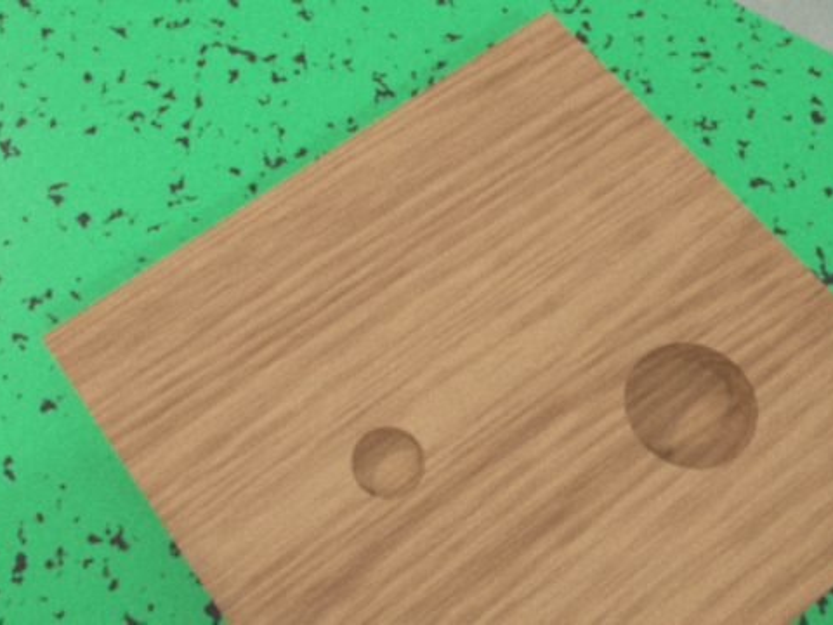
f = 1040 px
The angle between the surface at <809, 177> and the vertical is 90 degrees.
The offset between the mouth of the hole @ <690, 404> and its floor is 14 mm.
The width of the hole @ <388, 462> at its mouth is 21 mm.
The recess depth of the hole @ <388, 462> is 6 mm.
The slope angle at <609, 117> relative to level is 0 degrees.
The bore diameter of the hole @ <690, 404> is 38 mm.
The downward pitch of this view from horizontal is 68 degrees.
